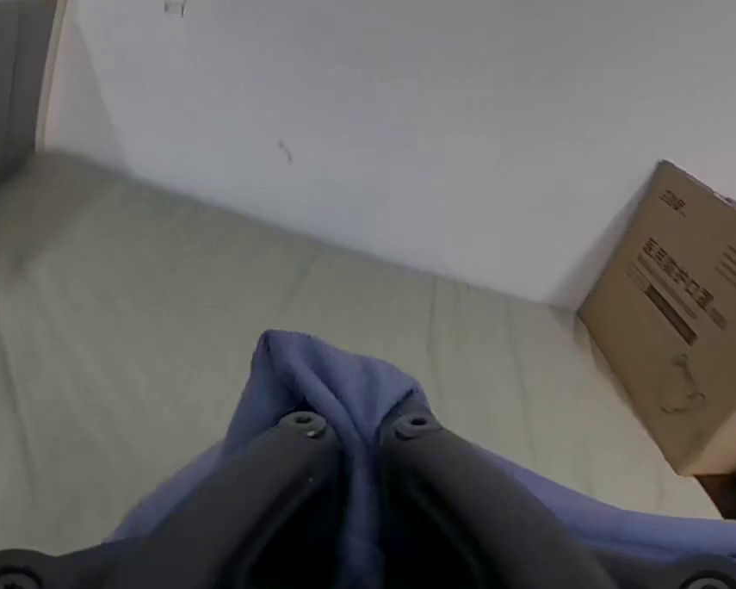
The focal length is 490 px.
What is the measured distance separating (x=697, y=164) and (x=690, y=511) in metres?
0.903

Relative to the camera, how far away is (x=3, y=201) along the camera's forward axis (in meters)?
0.748

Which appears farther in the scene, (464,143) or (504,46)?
(464,143)

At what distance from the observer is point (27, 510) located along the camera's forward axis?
0.412 metres

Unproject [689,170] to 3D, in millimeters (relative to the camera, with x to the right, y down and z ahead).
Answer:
(893, -296, 1136)

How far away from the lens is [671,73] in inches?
38.28

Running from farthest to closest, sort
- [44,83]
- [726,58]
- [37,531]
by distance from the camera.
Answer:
1. [726,58]
2. [44,83]
3. [37,531]

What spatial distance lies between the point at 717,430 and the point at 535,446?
1.326 feet

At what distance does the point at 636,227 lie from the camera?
3.901ft

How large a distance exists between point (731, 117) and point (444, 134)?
0.846 metres

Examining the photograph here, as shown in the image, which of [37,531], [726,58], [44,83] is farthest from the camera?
[726,58]

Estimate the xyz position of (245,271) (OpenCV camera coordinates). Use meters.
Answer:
(-0.234, -0.039, 0.921)

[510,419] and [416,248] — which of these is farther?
[416,248]

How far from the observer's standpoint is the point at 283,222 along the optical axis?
44.70 inches

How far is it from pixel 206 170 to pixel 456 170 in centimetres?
58.0

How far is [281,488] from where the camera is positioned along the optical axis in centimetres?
8.1

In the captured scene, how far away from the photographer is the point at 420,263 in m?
1.228

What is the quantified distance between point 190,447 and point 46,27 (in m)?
0.867

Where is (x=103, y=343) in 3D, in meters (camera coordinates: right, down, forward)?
(-0.371, 0.084, 0.635)

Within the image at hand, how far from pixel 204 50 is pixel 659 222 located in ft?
3.850

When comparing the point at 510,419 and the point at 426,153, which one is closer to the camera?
the point at 510,419

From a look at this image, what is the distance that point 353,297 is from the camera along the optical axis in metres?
0.994

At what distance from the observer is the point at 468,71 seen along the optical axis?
0.957 m
